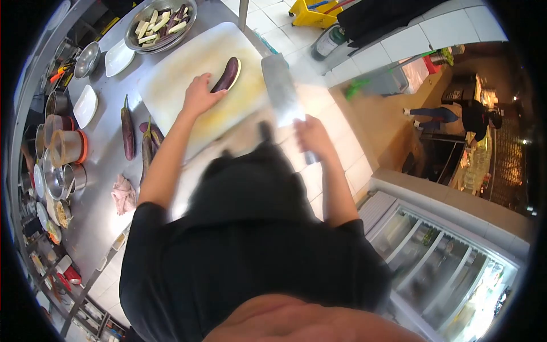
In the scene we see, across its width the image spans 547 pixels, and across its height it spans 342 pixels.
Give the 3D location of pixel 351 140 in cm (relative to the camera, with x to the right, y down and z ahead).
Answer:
(77.5, -29.1, 156.8)

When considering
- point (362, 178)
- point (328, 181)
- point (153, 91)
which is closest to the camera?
point (328, 181)

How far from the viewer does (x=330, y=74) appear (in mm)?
1267

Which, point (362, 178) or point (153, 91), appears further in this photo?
point (362, 178)

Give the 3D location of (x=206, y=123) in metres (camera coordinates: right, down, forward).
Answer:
(-0.191, -0.137, 0.474)

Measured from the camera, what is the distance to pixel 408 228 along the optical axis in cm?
119.8

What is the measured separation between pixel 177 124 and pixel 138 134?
0.254 m

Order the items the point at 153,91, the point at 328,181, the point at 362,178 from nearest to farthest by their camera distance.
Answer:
the point at 328,181
the point at 153,91
the point at 362,178

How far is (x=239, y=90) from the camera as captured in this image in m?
0.472

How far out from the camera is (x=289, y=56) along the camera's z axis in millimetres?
1222

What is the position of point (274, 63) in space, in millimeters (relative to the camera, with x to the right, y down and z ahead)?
(5, -289, 409)

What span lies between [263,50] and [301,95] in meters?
0.931

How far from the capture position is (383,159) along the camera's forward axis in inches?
70.96

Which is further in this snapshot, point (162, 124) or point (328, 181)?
point (162, 124)

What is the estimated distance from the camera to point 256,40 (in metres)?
0.465

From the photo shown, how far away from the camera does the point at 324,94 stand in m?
1.432

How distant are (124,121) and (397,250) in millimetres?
1777

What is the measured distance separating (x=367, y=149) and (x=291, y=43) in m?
1.334

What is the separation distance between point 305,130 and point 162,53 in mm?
532

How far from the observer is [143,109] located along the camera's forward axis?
1.436 ft

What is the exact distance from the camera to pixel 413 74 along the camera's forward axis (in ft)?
3.941

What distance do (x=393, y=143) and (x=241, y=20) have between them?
7.323 ft
